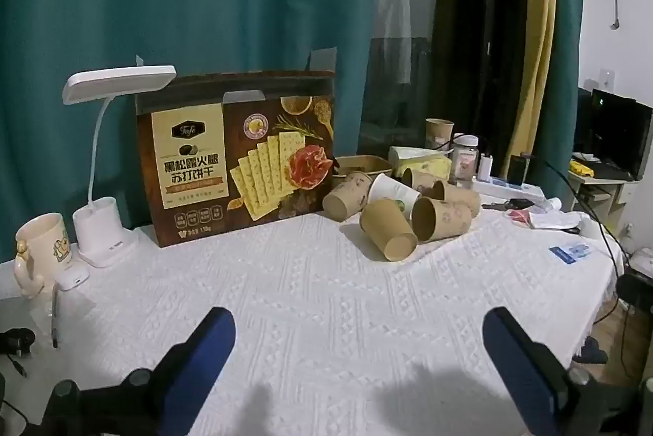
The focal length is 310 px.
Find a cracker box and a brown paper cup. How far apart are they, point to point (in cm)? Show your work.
Cracker box: pixel (235, 150), depth ≈ 44.7 cm
Brown paper cup: pixel (385, 224), depth ≈ 45.0 cm
Difference across the image ≈ 25.4 cm
Depth difference = 45.0 − 44.7 = 0.3 cm
Straight-line distance = √(difference across the image² + depth difference²) = √(25.4² + 0.3²) = 25.4 cm
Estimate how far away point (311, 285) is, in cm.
39.4
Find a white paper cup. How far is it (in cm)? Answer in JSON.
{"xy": [385, 187], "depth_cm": 55.7}
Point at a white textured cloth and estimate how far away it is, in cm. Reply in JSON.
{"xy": [359, 405], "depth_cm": 24.4}
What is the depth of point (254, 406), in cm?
23.1
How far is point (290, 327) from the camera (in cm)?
32.5
